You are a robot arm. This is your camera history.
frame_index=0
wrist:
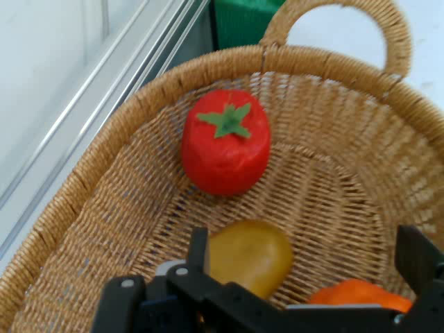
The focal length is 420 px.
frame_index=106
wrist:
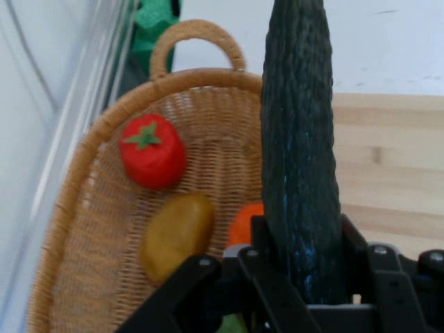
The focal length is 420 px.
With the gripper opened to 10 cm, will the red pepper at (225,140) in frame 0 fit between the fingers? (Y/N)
Y

